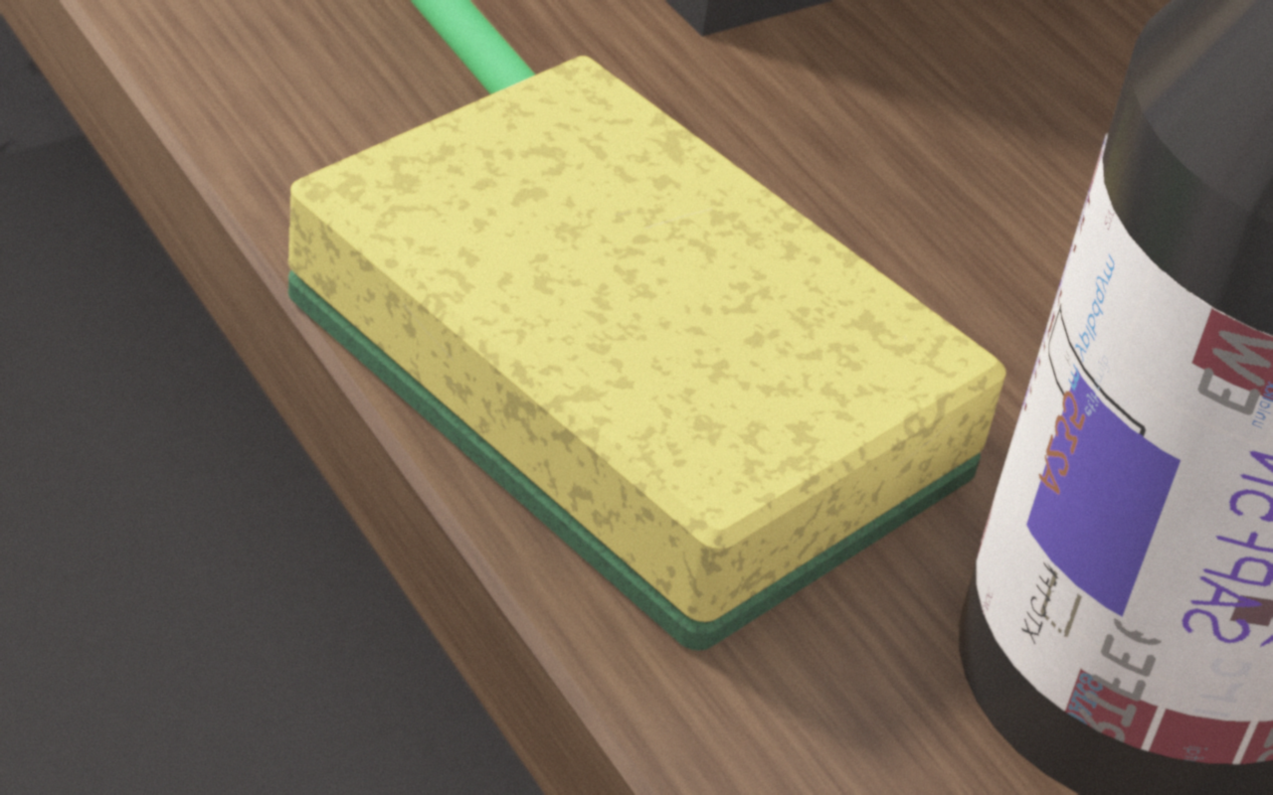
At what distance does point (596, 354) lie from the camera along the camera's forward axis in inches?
16.08

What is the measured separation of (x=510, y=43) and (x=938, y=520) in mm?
149

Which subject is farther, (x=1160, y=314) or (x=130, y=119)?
(x=130, y=119)

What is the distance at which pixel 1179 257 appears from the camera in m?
0.326

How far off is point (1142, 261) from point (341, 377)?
159 millimetres

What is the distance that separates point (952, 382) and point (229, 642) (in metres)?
1.083

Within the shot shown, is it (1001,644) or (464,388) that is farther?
(464,388)

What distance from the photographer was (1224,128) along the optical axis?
1.038 ft

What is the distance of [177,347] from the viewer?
63.95 inches

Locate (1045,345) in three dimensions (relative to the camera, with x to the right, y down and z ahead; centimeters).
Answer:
(6.0, -0.8, 36.7)

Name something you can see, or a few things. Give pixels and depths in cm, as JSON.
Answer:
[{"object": "sponge", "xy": [641, 344], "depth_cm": 41.1}]

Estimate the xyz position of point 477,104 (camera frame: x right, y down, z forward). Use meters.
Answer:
(-0.029, -0.053, 0.454)

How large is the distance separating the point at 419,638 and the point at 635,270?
106.3cm

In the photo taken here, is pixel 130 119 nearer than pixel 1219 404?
No

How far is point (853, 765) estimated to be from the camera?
38.6 cm

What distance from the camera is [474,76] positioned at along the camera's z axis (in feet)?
1.648

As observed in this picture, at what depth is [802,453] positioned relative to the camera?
39.7 cm

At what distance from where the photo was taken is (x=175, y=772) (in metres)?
1.376
